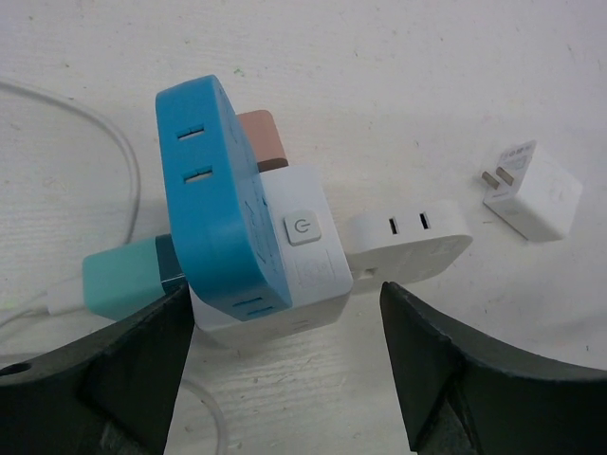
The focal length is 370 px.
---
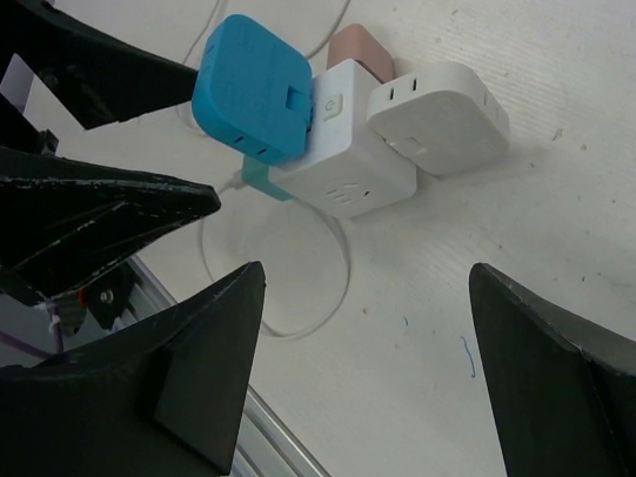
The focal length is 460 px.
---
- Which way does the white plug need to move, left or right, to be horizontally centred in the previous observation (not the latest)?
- left
